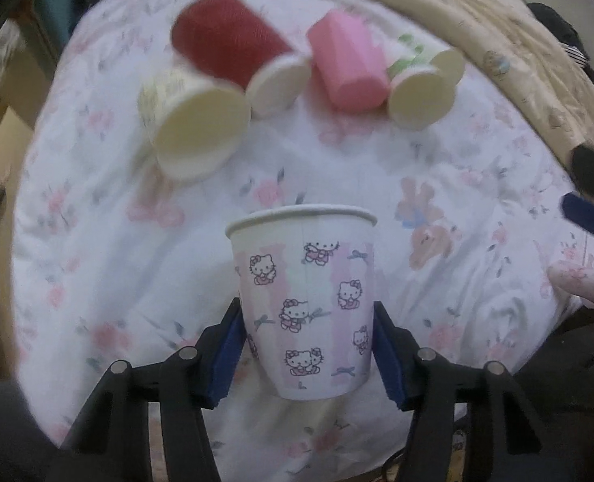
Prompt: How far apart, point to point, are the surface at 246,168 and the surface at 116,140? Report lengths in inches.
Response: ~5 in

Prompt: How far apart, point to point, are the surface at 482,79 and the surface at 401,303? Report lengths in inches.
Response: ~15 in

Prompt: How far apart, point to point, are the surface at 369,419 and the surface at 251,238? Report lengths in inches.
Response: ~5 in

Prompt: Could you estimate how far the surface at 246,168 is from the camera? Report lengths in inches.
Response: ~7 in

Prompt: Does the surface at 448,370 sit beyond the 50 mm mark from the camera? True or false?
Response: True

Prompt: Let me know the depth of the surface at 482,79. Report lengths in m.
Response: ~0.25 m

